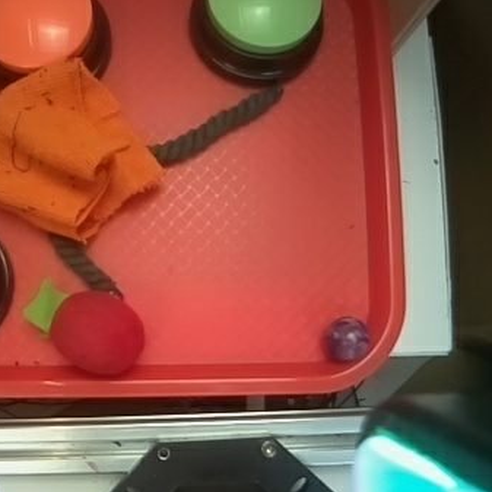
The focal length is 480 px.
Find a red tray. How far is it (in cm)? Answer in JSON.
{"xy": [291, 212], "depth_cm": 30.5}
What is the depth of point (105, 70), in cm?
30.7
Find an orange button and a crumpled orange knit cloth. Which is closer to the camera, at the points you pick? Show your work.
Orange button: pixel (35, 18), depth ≈ 28.0 cm
Crumpled orange knit cloth: pixel (59, 154), depth ≈ 25.0 cm
Comparison: 25.0 < 28.0
Closer to the camera: crumpled orange knit cloth
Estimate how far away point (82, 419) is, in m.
0.29
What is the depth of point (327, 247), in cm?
30.5
